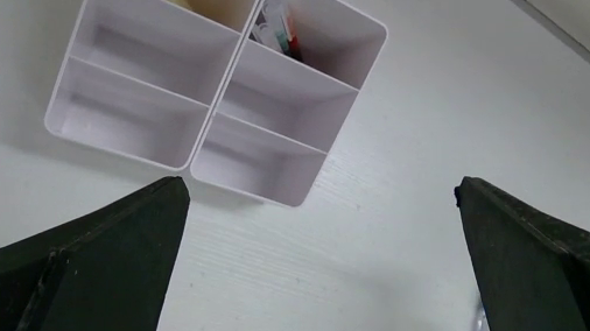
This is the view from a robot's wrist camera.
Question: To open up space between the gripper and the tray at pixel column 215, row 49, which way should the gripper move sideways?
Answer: Right.

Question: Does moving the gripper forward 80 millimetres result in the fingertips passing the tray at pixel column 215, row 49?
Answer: No.

